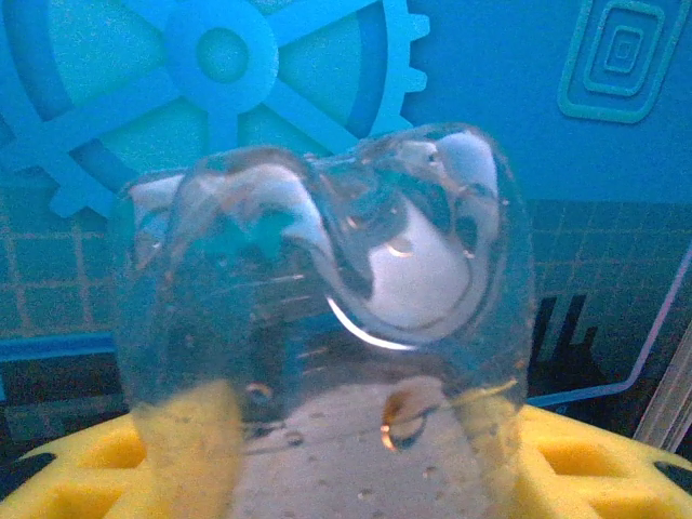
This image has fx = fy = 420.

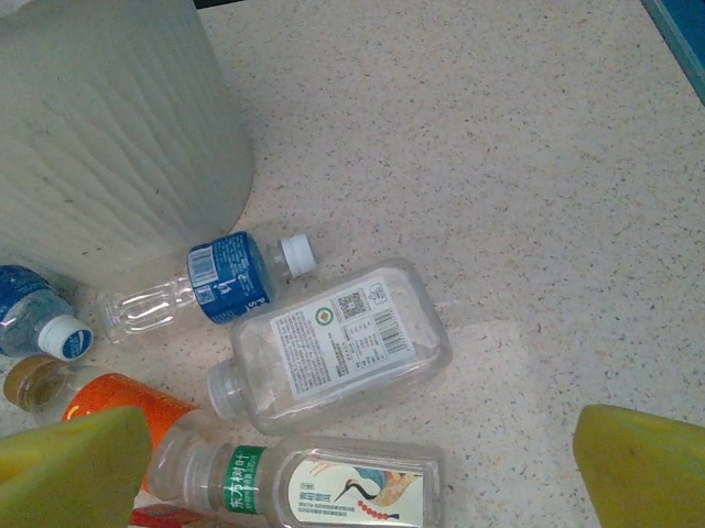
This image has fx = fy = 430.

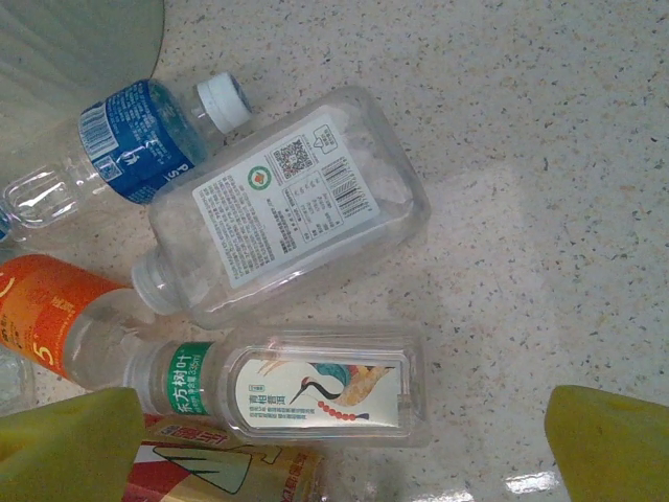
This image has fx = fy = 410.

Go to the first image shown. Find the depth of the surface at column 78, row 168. Around 26.1 centimeters.
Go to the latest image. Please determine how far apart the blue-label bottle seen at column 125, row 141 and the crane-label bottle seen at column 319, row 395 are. Around 16.7 centimeters.
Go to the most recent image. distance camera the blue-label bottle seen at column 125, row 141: Around 21.9 centimeters.
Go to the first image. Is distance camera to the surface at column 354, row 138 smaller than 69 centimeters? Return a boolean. True
